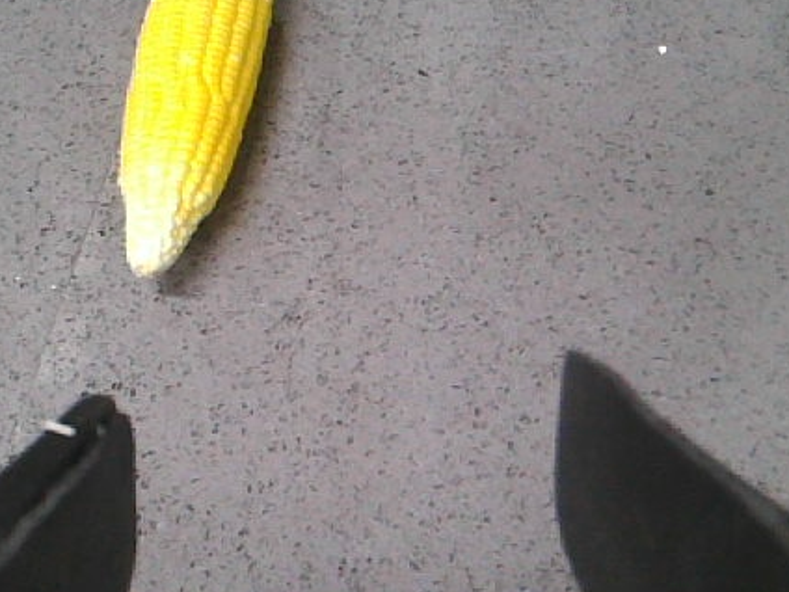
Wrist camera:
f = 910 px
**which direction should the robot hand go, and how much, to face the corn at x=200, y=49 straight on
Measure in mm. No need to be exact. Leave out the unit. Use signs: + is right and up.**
-55, 3

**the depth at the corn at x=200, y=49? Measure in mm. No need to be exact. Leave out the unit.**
349

